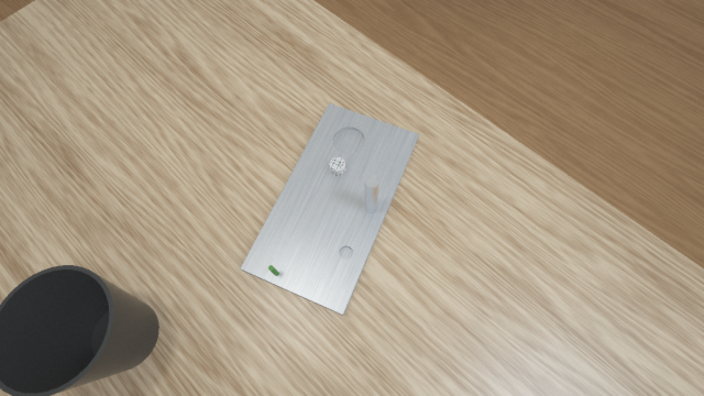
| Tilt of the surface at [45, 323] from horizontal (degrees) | 81° |
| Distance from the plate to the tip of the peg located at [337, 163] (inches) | 0.4 inches |
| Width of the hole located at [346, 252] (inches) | 0.5 inches |
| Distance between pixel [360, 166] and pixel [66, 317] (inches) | 10.8 inches |
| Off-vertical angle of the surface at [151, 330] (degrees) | 8° |
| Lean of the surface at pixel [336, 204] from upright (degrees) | 90° |
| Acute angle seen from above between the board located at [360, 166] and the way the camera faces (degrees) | 28° |
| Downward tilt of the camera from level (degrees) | 68° |
